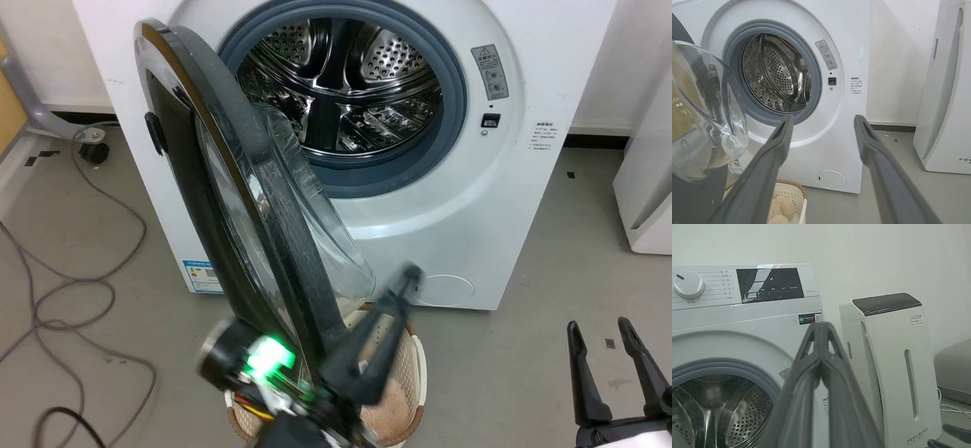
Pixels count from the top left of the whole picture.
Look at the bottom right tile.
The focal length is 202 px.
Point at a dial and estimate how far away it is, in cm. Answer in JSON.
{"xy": [689, 284], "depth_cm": 40.8}
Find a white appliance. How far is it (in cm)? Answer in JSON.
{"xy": [892, 371], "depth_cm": 83.9}
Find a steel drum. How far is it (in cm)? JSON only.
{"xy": [719, 420], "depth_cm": 74.7}
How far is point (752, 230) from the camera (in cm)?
92.9
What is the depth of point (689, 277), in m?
0.412
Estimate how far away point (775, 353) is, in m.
0.484
